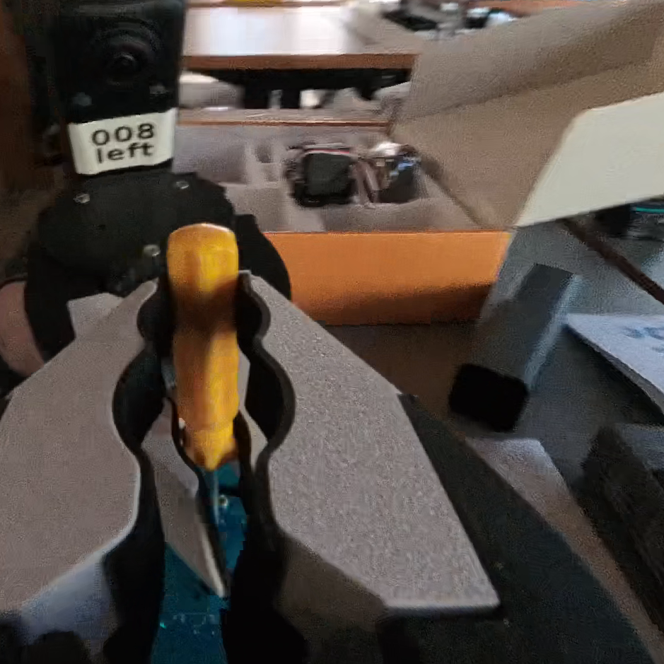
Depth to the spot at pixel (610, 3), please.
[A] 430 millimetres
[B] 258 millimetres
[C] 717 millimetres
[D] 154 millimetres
C
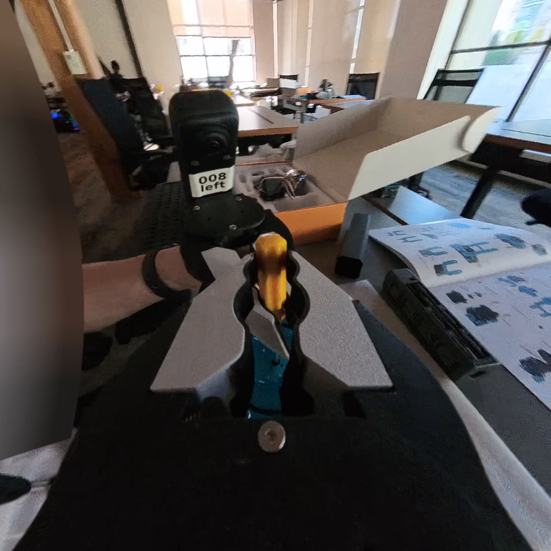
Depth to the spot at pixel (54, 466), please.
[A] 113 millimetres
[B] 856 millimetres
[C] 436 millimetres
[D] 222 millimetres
D
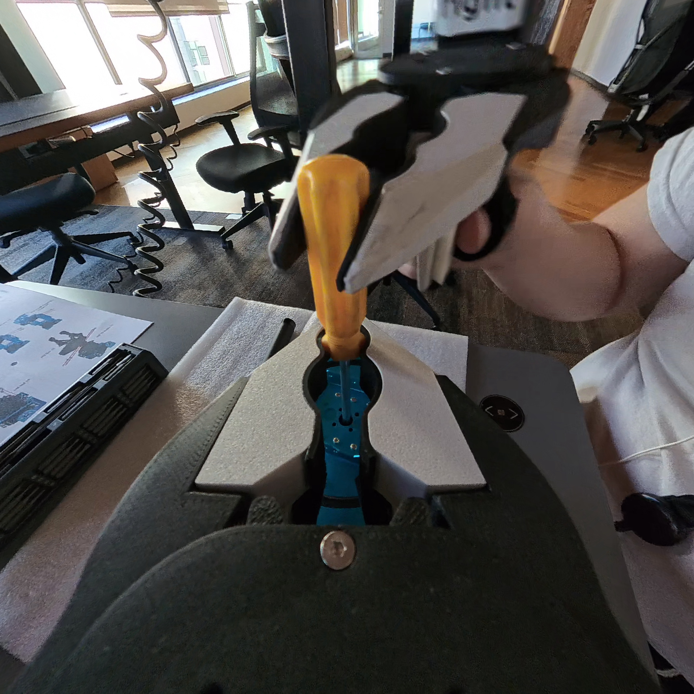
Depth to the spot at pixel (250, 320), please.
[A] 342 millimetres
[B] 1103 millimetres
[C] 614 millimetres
A
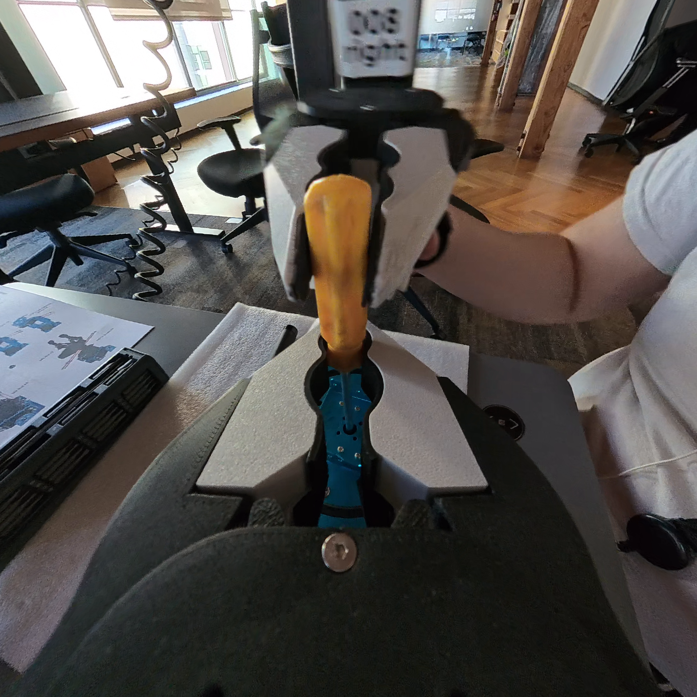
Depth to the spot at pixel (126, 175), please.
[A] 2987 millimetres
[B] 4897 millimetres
A
